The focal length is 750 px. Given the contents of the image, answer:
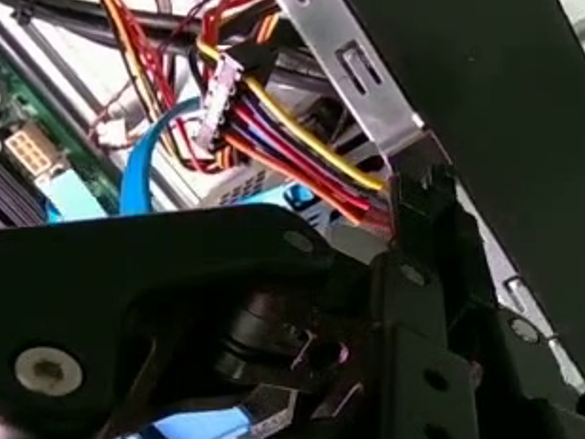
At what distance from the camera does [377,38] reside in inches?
6.13

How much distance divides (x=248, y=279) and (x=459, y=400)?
0.035 m

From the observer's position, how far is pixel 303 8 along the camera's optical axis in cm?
15.9

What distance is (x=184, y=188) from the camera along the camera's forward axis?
1.182ft

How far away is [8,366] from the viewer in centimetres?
7.4

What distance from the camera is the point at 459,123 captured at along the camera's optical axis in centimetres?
16.2

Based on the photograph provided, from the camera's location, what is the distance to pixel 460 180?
0.169m

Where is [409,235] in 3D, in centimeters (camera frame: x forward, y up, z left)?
(13.2, -0.3, -2.1)

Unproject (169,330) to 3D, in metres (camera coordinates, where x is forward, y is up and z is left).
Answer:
(0.102, -0.015, 0.016)

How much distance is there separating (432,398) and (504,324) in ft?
0.122

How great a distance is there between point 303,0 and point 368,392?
9.5cm

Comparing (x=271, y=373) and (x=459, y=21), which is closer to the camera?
(x=271, y=373)

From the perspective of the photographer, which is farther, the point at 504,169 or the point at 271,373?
the point at 504,169

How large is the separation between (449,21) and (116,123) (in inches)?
8.49

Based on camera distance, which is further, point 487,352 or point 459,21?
point 459,21

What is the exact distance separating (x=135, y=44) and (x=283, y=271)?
17.0 cm

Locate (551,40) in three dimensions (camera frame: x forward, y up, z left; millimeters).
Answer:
(153, 37, -53)

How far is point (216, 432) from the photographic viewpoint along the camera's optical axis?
227 millimetres

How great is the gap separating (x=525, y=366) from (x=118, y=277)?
0.200ft

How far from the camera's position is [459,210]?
147 mm

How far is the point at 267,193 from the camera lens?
1.018ft
